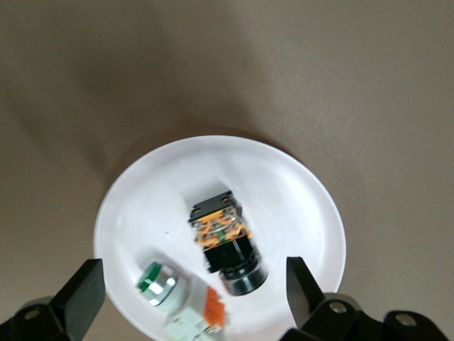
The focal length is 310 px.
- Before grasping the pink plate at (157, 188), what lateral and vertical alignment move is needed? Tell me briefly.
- Just 1.2 inches left and 1.0 inches up.
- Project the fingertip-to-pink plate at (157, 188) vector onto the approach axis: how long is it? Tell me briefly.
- About 2.6 inches, forward only.
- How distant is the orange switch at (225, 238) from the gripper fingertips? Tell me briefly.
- The orange switch at (225, 238) is 1.9 inches away.
